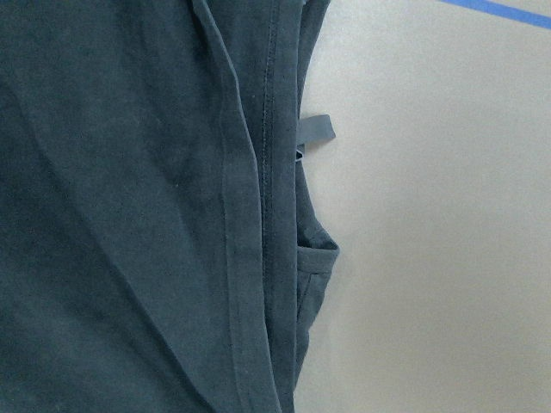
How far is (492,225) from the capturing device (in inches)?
11.85

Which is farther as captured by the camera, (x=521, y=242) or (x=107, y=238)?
(x=521, y=242)

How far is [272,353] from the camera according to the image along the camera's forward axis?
250 millimetres

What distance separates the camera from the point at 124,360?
22.9 centimetres

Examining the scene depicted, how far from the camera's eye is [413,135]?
0.958 ft

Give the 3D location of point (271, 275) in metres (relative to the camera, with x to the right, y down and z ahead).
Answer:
(-0.003, 0.045, 0.253)

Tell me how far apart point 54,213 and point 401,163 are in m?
0.23

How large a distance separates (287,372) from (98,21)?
9.47 inches

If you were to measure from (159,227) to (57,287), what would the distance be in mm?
66

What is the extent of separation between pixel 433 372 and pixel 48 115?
0.30m

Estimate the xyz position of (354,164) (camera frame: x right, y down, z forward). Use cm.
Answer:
(5.5, -2.9, 28.1)

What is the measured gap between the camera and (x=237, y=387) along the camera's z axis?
238mm

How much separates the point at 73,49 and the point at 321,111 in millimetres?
158

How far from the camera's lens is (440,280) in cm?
28.9

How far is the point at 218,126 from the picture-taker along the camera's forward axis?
24.6 centimetres

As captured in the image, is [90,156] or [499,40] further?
[499,40]

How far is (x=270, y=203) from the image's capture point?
253mm

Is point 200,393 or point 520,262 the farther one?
point 520,262

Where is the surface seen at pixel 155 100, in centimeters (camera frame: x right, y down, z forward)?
(-7.3, -6.4, 24.1)

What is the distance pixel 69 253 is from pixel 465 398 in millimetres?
286

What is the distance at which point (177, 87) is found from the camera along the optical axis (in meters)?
0.24
